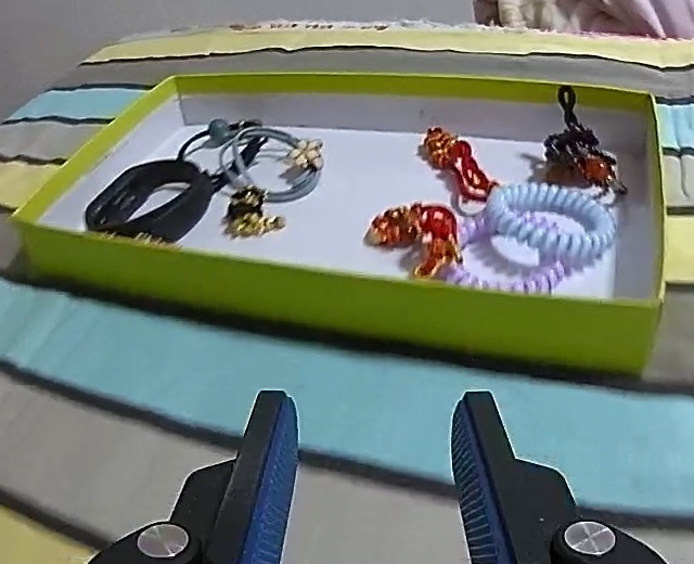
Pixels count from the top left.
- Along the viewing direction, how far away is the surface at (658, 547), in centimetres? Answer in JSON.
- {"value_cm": 16.5}
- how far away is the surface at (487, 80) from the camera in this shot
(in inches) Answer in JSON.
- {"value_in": 12.6}
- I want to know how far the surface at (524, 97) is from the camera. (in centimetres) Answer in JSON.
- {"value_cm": 31.6}
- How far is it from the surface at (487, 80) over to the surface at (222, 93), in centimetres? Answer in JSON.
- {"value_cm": 15.6}
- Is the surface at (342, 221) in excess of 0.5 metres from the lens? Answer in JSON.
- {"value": false}
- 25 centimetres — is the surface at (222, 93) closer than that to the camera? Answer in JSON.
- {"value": false}
